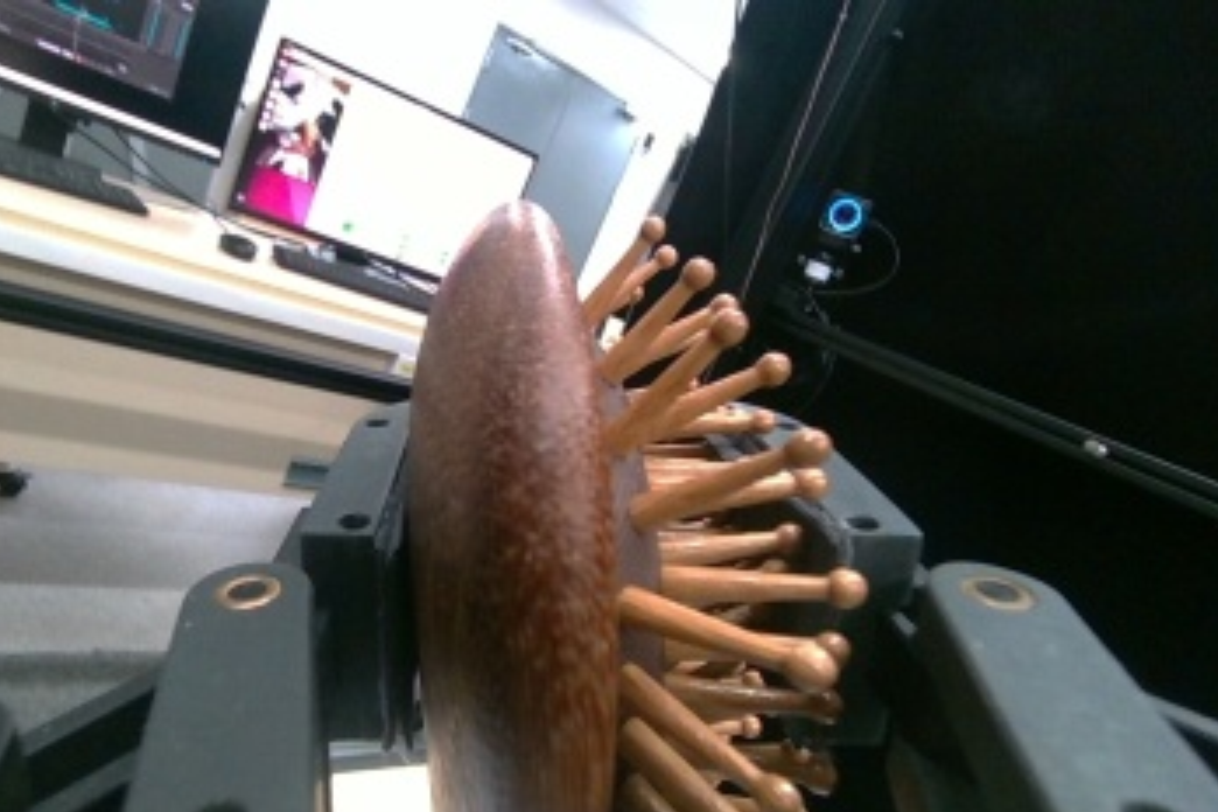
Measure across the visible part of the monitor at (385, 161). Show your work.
Physical span ≈ 32.8 cm
Endpoints: (356, 245), (408, 100)
Apparent span = √((408 − 356)² + (245 − 100)²) = 154 px
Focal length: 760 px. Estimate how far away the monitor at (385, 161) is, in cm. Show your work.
Depth = focal length × physical span / apparent span = 760 × 32.8 / 154 = 161.9 cm
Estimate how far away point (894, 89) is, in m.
1.310
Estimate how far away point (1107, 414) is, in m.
1.029
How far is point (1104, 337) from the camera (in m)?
1.047
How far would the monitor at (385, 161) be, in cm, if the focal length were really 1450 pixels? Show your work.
Depth = focal length × physical span / apparent span = 1450 × 32.8 / 154 = 308.8 cm
